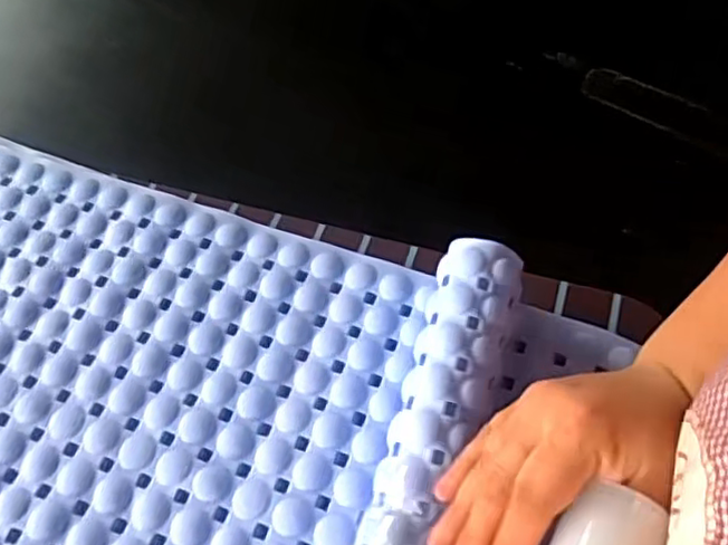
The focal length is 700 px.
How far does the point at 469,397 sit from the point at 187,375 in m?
0.204

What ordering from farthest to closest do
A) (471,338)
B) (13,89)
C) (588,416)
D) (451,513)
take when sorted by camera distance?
(13,89), (471,338), (451,513), (588,416)

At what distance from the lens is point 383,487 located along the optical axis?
1.338 ft

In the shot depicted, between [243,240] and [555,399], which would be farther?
[243,240]

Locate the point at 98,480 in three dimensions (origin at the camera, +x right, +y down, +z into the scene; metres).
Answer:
(-0.166, 0.129, 0.480)

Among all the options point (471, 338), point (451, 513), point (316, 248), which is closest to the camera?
point (451, 513)

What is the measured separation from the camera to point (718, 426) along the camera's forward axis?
0.886ft

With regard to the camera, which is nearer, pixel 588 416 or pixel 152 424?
pixel 588 416

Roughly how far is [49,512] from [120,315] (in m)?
0.136

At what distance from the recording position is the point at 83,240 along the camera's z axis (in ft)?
1.914

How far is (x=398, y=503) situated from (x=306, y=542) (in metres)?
0.081

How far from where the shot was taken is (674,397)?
34.7cm

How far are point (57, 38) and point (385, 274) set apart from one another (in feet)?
1.609

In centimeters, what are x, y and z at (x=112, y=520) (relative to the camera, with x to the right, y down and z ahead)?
(-15.2, 14.9, 46.6)

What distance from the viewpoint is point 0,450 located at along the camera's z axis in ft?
1.644

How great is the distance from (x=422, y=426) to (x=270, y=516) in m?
0.116

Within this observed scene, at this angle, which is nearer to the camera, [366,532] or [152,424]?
[366,532]

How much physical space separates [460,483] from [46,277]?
0.365 meters

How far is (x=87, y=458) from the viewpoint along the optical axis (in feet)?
1.604

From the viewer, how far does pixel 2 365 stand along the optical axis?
0.533m

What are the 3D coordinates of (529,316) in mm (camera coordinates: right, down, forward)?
(118, 30, 489)

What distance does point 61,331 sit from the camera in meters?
0.539

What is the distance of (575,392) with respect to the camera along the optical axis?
34.1 centimetres
